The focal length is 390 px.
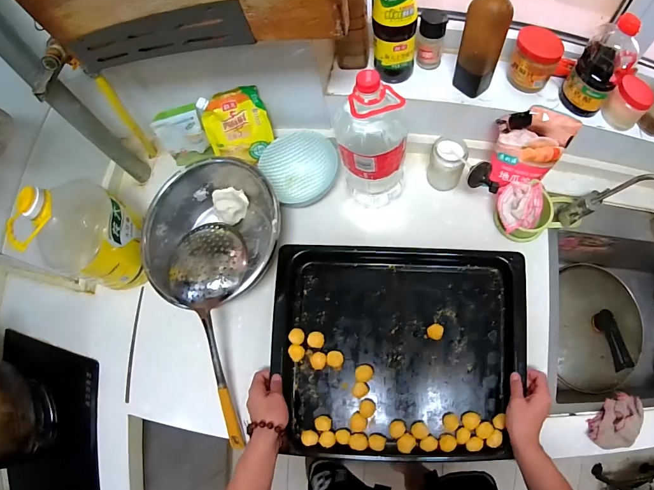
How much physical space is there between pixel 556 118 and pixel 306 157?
1.531 ft

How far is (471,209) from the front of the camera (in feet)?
2.331

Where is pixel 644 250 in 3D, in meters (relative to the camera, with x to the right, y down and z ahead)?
(0.756, -0.002, 0.716)

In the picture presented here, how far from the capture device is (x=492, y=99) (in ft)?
1.990

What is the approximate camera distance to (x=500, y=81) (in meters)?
0.623

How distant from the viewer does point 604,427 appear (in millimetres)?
530

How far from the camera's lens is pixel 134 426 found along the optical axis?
2.377ft

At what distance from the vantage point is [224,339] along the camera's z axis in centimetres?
71.7

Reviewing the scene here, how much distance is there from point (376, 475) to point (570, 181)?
120.0 centimetres

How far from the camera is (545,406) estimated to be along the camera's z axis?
0.505 metres

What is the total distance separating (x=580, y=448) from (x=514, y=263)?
1.254 feet

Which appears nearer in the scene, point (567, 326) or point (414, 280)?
point (414, 280)

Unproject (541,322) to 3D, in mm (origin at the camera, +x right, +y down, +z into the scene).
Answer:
(379, 137, 615)

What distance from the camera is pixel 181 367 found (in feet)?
2.382

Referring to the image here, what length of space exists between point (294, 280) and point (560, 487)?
0.546m

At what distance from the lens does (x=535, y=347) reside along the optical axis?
596 mm

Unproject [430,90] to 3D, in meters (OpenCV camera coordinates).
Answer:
(0.169, -0.274, 0.633)

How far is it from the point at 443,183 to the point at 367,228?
0.163m

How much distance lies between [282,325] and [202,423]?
0.910ft
